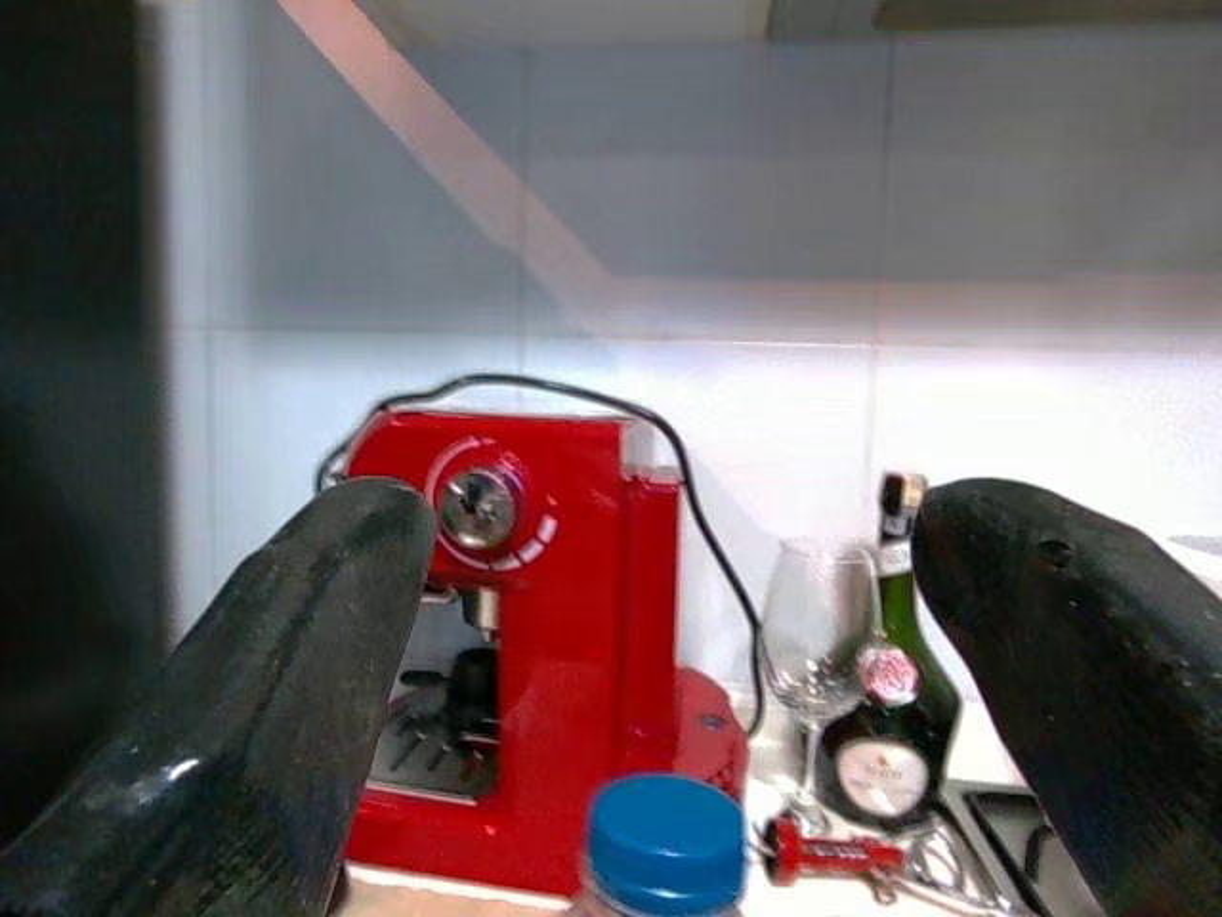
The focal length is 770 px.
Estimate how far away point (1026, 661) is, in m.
0.079
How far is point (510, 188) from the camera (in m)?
0.630
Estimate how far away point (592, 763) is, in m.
0.423
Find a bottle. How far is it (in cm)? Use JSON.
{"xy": [663, 845], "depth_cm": 14.7}
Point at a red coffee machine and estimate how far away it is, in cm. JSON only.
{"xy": [541, 688], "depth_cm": 42.8}
